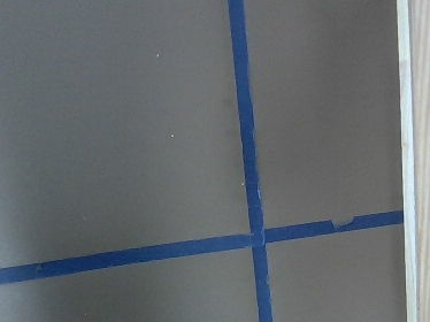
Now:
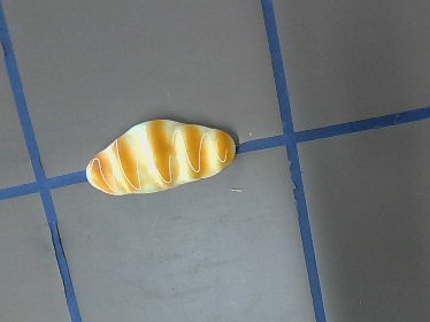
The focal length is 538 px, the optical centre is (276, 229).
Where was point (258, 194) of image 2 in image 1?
out of view
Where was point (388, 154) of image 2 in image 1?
[27, 317]
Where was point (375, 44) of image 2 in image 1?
[2, 161]
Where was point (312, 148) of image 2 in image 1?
out of view
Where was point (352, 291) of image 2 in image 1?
out of view
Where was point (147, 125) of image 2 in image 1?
out of view
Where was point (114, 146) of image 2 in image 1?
out of view
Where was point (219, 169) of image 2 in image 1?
out of view
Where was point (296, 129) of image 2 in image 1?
out of view
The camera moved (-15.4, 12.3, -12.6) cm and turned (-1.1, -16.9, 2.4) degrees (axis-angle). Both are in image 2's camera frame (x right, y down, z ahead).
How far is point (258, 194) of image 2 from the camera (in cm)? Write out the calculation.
Match in image 1: out of view, so can't triangulate
Depth by eye ≈ 51.1 cm
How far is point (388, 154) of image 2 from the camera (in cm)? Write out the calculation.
Match in image 1: (27, 317)
Lens distortion: small
With the camera's turn undone = (27, 317) rotated by (1.1, 16.9, -2.4) degrees = (205, 306)
Shift in x = 205 − 388 = -183 px
Pixels from centre = 205 − 276 = -71 px
Depth = (focal length × move right − pixels from centre × move ahead) / shift = (538 × (-15.4) − (-71) × (-12.6)) / (-183) = (-8285.2 − 894.6) / (-183) = -9179.8 / (-183) = 50.2 cm
